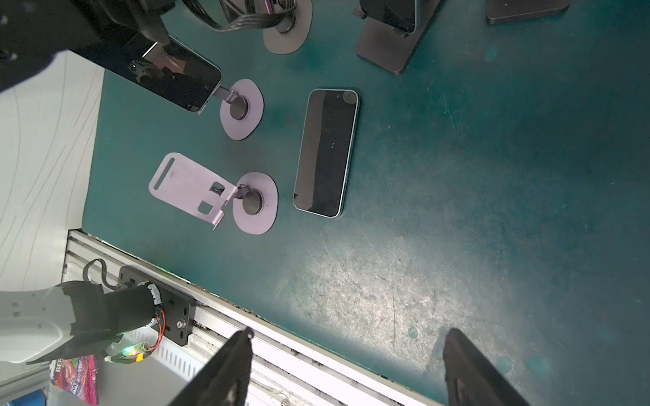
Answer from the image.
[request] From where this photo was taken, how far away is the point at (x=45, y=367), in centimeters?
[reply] Its depth is about 67.1 centimeters.
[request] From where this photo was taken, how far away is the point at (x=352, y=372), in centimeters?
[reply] Its depth is about 32.8 centimeters.
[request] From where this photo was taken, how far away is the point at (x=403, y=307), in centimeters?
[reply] Its depth is about 30.1 centimeters.
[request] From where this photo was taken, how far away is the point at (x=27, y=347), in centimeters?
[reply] Its depth is about 32.5 centimeters.
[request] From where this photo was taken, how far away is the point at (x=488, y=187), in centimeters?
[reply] Its depth is about 25.9 centimeters.
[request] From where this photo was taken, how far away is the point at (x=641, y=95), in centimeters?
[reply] Its depth is about 20.3 centimeters.
